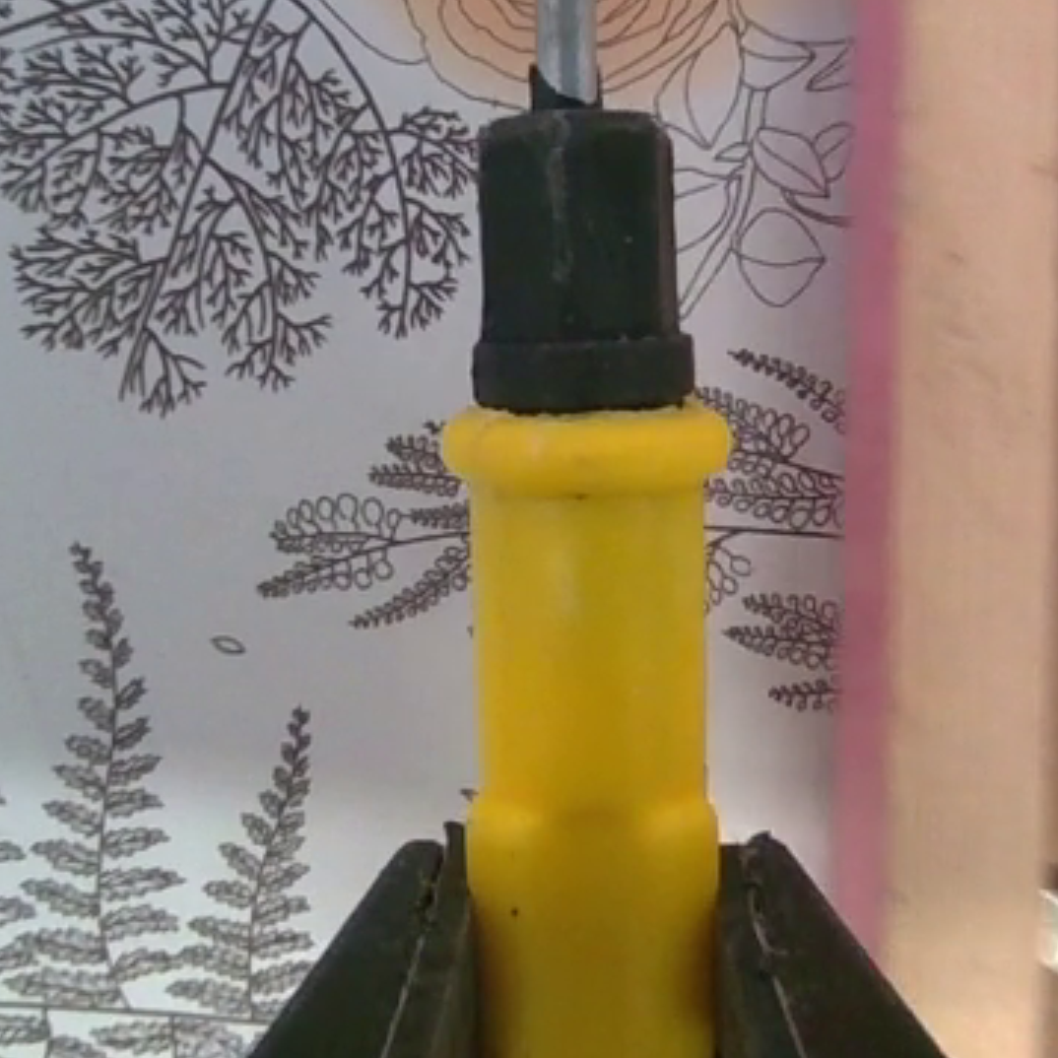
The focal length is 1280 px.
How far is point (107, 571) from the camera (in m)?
0.131
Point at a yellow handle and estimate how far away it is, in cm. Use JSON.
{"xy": [592, 826], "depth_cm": 7.8}
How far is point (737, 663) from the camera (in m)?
0.133
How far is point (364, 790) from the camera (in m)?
0.133
